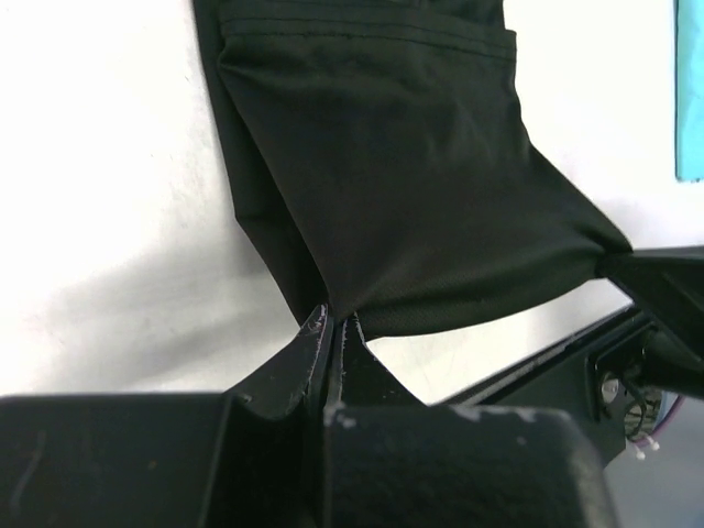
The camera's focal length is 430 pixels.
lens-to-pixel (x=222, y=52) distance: 20 centimeters
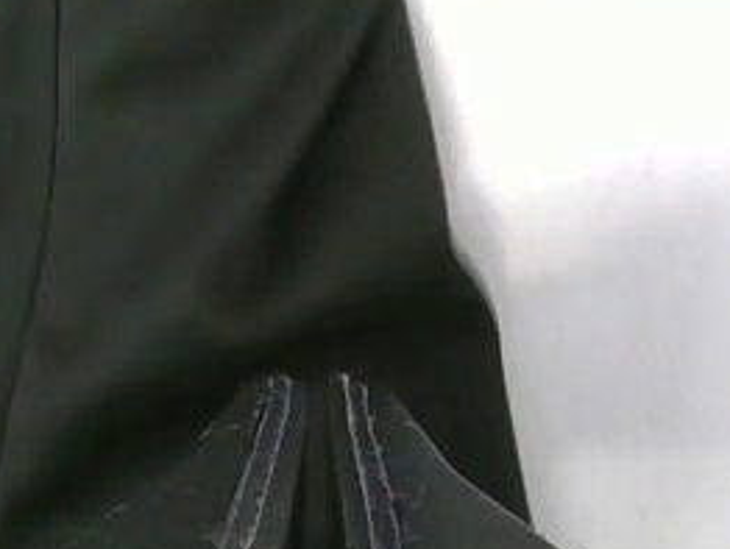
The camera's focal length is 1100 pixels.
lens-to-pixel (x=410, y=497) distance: 10 centimeters
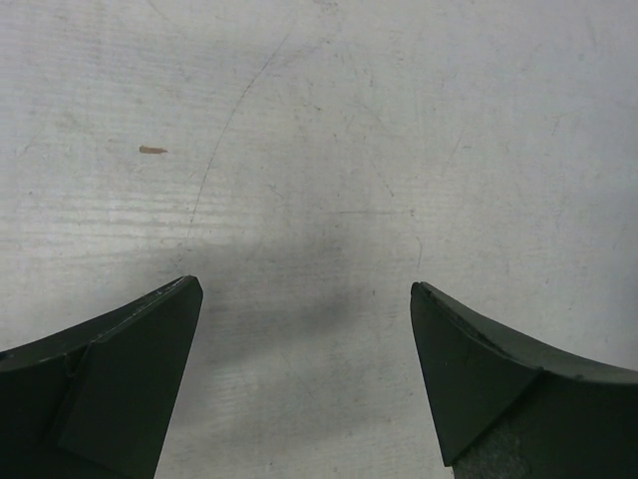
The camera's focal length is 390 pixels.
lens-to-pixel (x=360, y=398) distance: 22 centimeters
